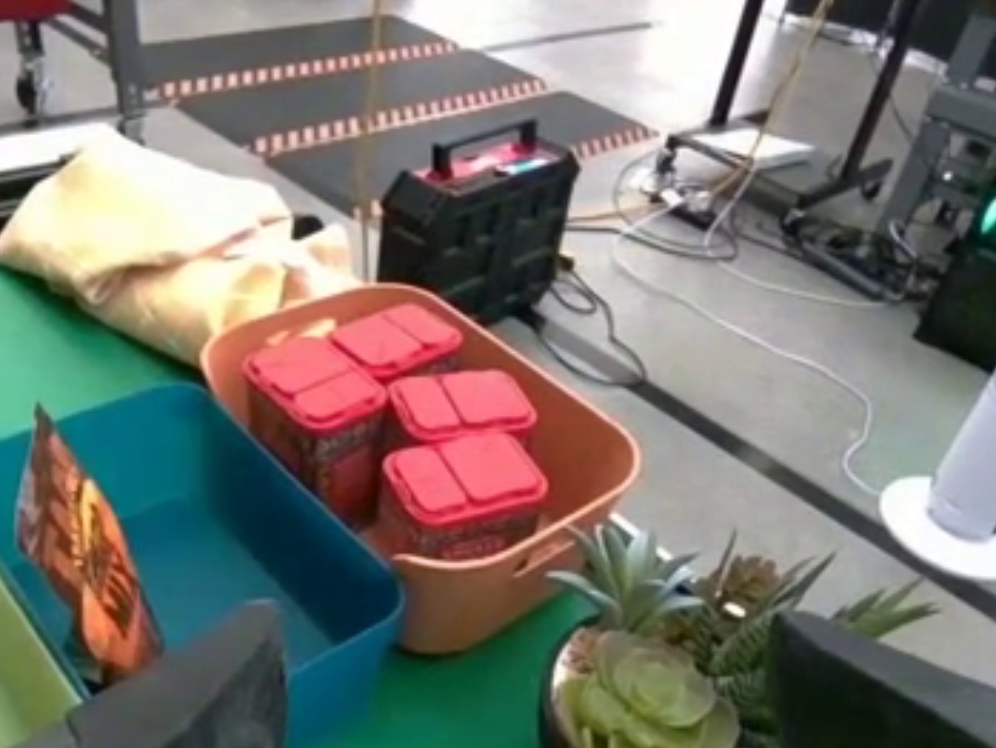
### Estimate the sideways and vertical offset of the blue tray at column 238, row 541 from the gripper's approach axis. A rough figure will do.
12 cm left, 14 cm down

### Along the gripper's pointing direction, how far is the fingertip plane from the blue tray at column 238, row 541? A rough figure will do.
about 34 cm

